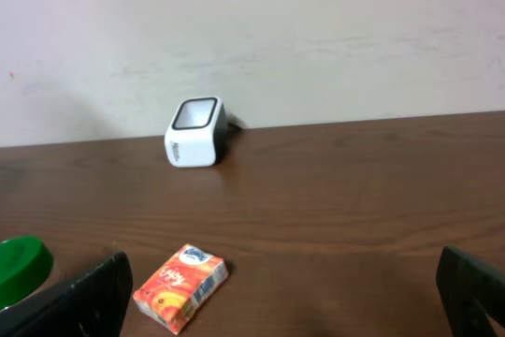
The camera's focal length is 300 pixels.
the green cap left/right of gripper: left
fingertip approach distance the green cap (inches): 5.0
